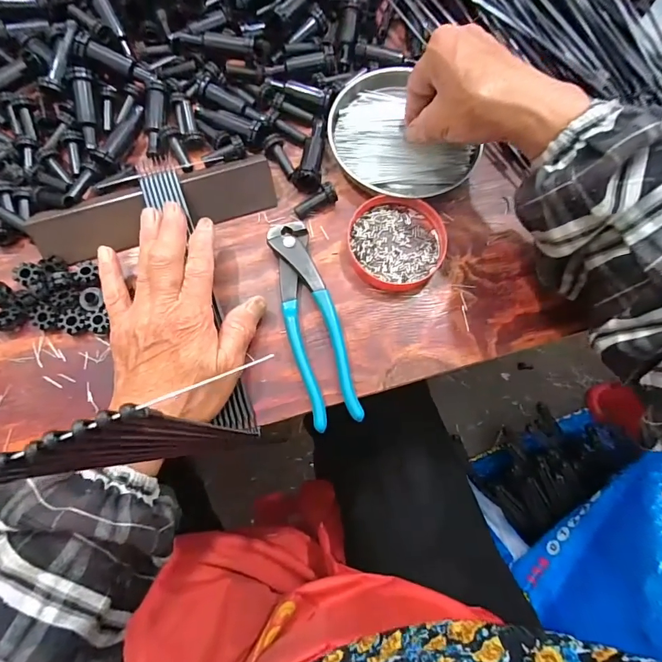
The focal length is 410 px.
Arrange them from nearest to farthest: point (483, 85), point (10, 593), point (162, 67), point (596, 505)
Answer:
point (10, 593), point (483, 85), point (162, 67), point (596, 505)

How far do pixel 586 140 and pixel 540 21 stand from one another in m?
0.246

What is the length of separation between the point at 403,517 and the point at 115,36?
53.7 cm

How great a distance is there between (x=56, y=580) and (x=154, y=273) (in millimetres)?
187

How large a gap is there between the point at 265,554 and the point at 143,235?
0.402 m

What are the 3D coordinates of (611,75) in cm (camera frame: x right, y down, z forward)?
(25.0, -22.7, 36.4)

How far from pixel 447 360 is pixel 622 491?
0.671m

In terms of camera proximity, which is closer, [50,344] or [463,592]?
[50,344]

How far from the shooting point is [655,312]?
9.41 inches

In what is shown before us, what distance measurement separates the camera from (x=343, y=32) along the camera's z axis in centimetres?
39.0

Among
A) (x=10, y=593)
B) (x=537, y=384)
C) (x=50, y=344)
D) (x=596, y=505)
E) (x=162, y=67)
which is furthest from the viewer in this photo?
(x=537, y=384)

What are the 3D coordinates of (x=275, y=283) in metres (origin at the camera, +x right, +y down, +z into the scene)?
(-0.045, -0.039, 0.335)

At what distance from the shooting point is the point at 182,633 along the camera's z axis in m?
0.421

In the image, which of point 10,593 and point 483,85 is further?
point 483,85

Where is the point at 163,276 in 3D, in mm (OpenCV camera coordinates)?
(-116, -38, 282)

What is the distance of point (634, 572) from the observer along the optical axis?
0.683 metres

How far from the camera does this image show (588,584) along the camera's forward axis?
28.71 inches

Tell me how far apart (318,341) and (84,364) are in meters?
0.180

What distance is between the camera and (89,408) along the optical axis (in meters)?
0.305

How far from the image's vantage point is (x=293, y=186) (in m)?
0.359

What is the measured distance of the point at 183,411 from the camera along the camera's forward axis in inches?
10.63

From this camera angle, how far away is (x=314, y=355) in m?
0.321

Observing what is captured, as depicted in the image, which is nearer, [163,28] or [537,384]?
[163,28]
